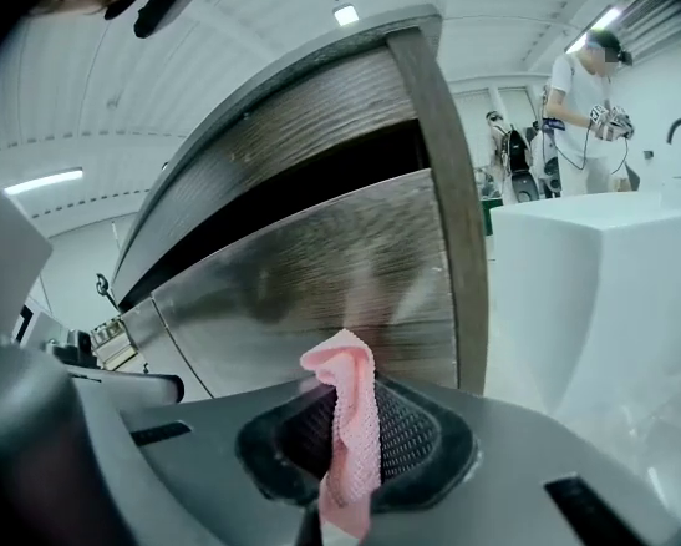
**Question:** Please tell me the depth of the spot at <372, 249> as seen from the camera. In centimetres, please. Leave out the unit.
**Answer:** 9.6

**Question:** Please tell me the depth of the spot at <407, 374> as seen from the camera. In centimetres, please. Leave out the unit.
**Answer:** 11.2

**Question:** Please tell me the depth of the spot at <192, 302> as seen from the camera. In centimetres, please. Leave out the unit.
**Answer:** 17.6

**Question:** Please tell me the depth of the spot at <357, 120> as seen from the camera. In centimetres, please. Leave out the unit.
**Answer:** 7.6

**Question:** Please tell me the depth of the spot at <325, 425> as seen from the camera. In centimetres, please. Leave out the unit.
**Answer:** 7.5

